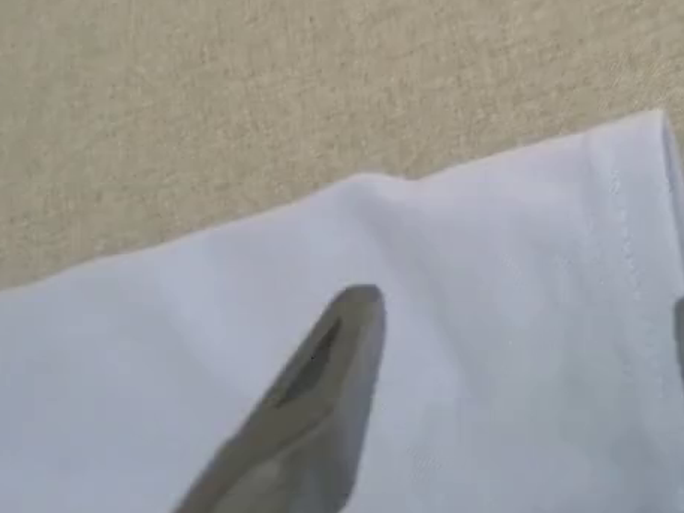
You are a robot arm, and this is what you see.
What's the depth of the point at (x=69, y=319) in this frame? I need it in inches. Answer in a sentence. -> It's about 8.6 inches away.
What's the depth of the point at (x=436, y=243) in this frame? I need it in inches. Answer in a sentence. -> It's about 6.3 inches away.
What's the depth of the point at (x=226, y=24) in this frame? I need it in inches. Answer in a sentence. -> It's about 9.0 inches away.
What's the depth of the point at (x=26, y=48) in this frame? I need it in inches. Answer in a sentence. -> It's about 10.8 inches away.
What's the depth of the point at (x=207, y=26) in this frame? I need it in inches. Answer in a sentence. -> It's about 9.2 inches away.
What's the depth of the point at (x=383, y=223) in this frame? I need it in inches. Answer in a sentence. -> It's about 6.7 inches away.
Where along the depth axis is the point at (x=162, y=99), counting from the camera? I need it in inches. Tell me briefly. -> Close to 9.2 inches.
